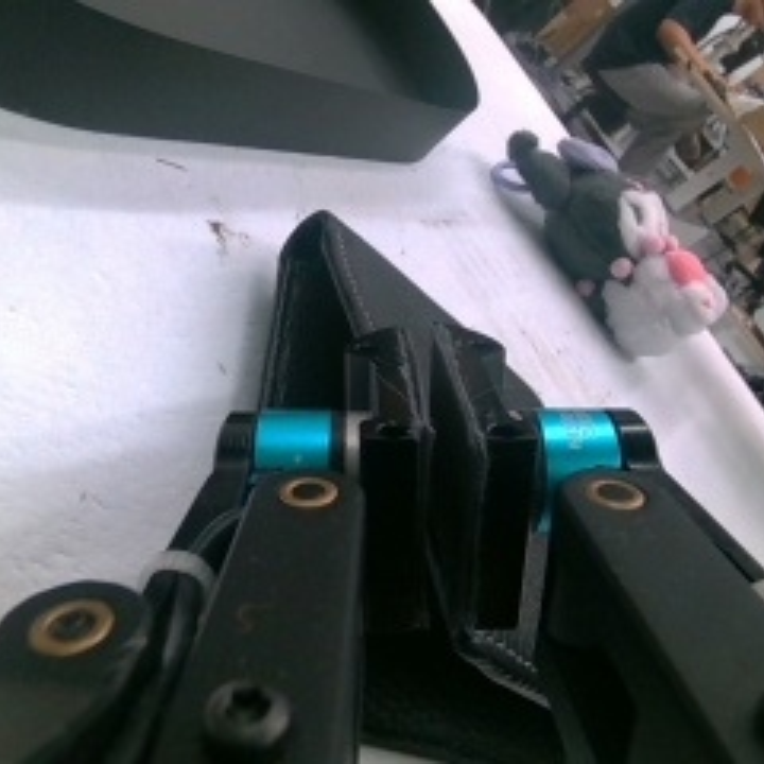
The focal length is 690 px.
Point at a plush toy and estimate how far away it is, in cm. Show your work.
Position in the image: (650, 291)
Edges: (555, 156), (682, 336)
Span in pixels = sqrt((682 - 555)^2 + (336 - 156)^2) = 220 px
Actual span ≈ 10.9 cm
Distance from the camera = focal length * actual span / span in pixels = 690 * 10.9 / 220 = 34.2 cm
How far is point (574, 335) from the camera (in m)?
0.32
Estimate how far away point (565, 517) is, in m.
0.07
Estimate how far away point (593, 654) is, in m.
0.07
